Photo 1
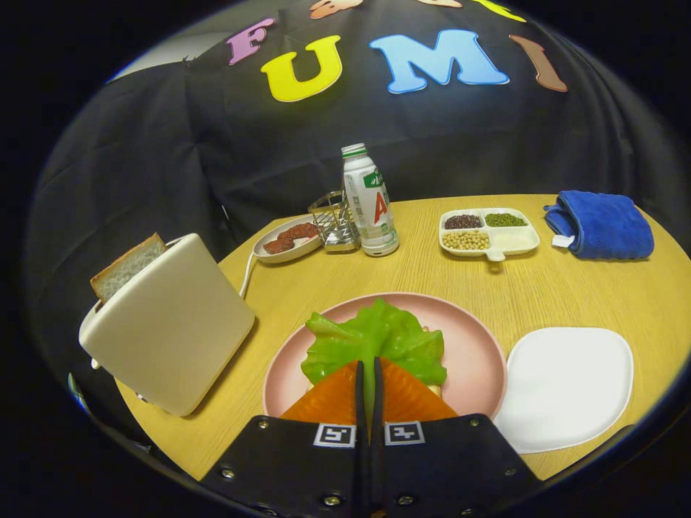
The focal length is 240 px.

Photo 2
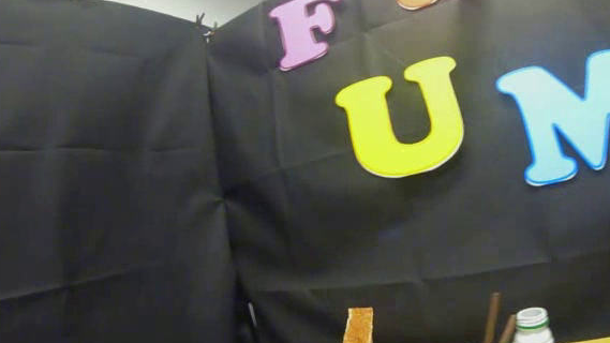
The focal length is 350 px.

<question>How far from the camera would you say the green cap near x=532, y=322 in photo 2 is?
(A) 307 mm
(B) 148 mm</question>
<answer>(A) 307 mm</answer>
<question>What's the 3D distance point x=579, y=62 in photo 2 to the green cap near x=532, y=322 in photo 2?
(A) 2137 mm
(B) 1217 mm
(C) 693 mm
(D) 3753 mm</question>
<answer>(C) 693 mm</answer>
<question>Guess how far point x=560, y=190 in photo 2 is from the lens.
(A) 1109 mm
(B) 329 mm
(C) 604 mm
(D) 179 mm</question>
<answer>(C) 604 mm</answer>
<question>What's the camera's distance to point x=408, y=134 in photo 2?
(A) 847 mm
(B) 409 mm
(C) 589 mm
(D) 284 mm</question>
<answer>(A) 847 mm</answer>
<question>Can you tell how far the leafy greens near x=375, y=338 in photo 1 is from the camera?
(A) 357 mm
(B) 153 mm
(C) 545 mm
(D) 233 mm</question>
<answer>(B) 153 mm</answer>
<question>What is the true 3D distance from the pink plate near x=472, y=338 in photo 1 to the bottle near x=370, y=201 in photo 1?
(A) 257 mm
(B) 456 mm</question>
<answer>(A) 257 mm</answer>
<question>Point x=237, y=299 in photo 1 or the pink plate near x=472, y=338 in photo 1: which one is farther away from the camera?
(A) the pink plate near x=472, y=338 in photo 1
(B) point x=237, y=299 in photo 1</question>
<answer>(B) point x=237, y=299 in photo 1</answer>
